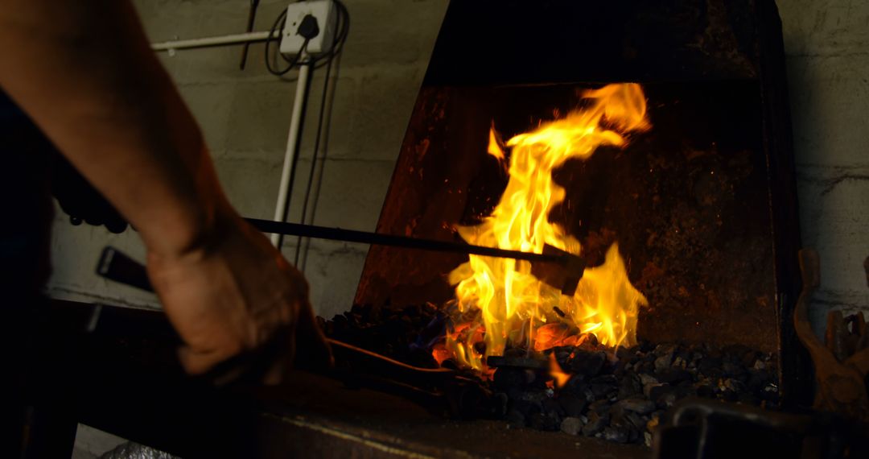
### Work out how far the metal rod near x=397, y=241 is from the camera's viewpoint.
I'd estimate 44.9 in.

